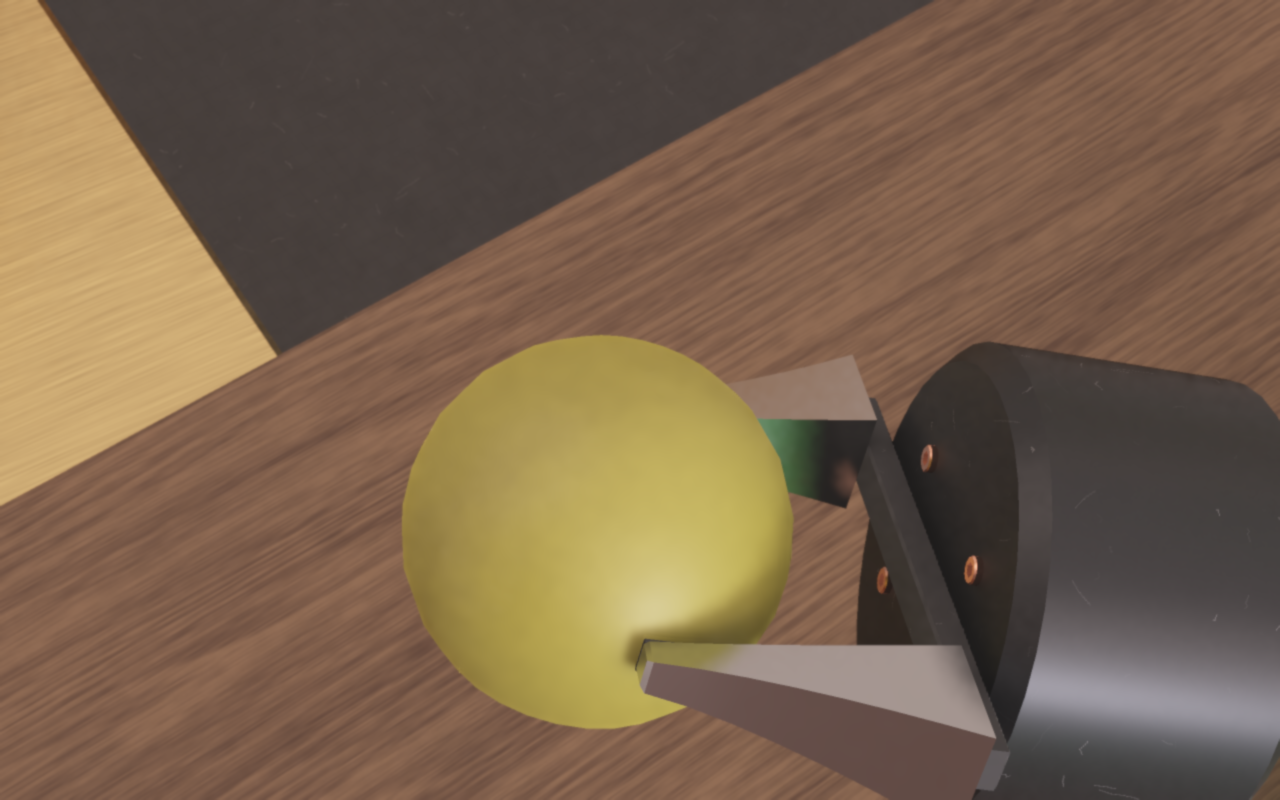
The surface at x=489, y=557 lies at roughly 400 mm from the camera.
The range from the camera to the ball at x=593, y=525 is 396 mm.
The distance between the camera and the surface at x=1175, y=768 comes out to 417 mm.
